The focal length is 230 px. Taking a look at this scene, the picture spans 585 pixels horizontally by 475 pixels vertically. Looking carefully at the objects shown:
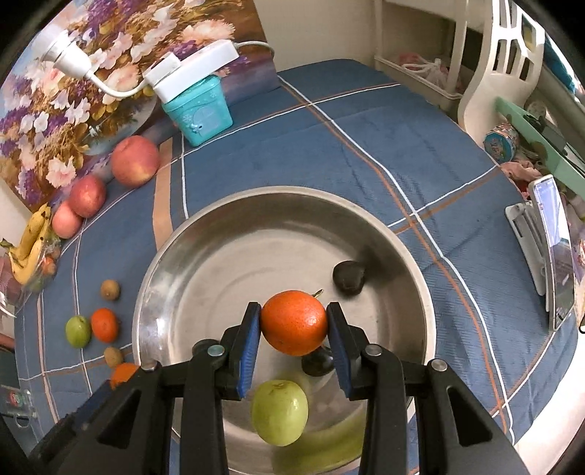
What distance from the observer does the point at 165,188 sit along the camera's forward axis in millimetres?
238

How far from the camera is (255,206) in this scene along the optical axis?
181mm

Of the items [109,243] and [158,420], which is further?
[109,243]

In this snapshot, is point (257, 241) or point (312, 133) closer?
point (257, 241)

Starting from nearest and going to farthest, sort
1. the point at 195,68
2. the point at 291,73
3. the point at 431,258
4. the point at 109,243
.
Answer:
the point at 431,258 < the point at 195,68 < the point at 109,243 < the point at 291,73

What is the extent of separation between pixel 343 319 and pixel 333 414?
0.306ft

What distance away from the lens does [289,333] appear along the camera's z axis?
0.326ft

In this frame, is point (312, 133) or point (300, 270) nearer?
point (300, 270)

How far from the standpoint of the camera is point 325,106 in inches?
10.28

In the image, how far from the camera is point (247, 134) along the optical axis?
256 mm

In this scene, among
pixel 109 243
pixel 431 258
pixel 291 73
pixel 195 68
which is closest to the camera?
pixel 431 258

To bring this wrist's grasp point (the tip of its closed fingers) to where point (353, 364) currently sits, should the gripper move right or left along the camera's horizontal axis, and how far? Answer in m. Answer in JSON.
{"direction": "right", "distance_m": 0.021}

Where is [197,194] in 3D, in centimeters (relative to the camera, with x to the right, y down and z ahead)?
(-10.1, -6.0, 22.0)

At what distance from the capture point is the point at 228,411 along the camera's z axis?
14.0 cm

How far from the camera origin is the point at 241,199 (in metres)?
0.178

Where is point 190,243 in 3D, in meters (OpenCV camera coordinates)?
(-0.087, -0.006, 0.180)

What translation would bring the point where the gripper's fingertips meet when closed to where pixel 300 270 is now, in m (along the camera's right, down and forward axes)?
(0.006, -0.021, 0.049)

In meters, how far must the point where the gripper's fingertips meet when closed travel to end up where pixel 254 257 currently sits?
0.073

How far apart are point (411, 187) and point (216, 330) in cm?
21.7

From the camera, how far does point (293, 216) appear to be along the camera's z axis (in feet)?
0.596

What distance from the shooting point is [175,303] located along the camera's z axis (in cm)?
17.7

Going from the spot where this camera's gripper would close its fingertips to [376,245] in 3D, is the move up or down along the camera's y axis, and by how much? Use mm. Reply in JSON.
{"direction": "up", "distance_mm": 40}

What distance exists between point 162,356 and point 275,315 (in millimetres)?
129

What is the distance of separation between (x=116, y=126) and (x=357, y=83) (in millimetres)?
402

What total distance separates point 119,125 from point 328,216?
1.181 ft

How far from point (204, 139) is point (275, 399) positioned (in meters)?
0.307

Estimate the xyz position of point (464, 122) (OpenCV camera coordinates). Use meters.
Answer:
(0.255, -0.189, 0.216)
